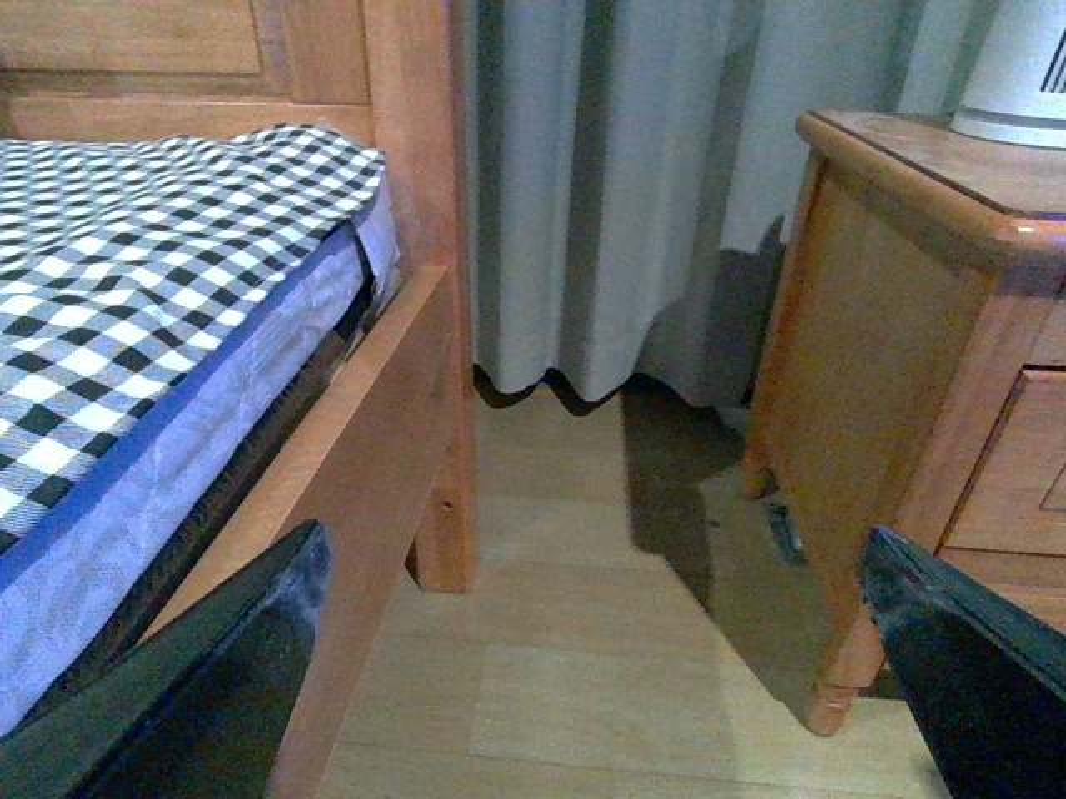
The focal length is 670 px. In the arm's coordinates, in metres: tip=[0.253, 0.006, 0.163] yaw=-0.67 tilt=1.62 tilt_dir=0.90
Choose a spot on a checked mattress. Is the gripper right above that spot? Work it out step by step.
Checked mattress: pixel (152, 250)
Spot straight below the gripper: below the picture
Error right in the picture: about -0.169 m
Error up in the picture: about 0.200 m
Picture right, in the arm's axes = (cos(yaw), sin(yaw)) = (cos(-0.67), sin(-0.67)) = (0.784, -0.621)
Picture up, in the arm's axes = (-sin(yaw), cos(yaw)) = (0.621, 0.784)
Move = error right * picture right + error up * picture up = -0.169 * (0.784, -0.621) + 0.200 * (0.621, 0.784) = (-0.008, 0.262) m
Target = tip + move = (0.253, 0.006) + (-0.008, 0.262) = (0.245, 0.268) m
Length of the move = sqrt((-0.008)^2 + 0.262^2) = 0.262 m
Lined up (within 0.02 m)? 0.262 >= 0.02, so no
